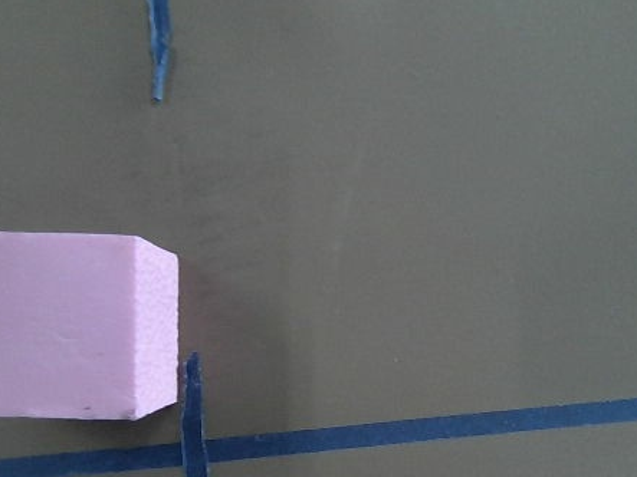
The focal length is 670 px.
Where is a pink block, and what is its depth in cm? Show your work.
Pixel: (56, 322)
Edge pixels: (55, 418), (59, 234)
Apparent span = √((59 - 55)² + (418 - 234)²) = 184 px
Physical span ≈ 6.0 cm
Distance = focal length × physical span / apparent span = 670 × 6.0 / 184 = 21.8 cm
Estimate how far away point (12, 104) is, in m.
0.272
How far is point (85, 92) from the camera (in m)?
0.275
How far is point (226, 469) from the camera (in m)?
0.277
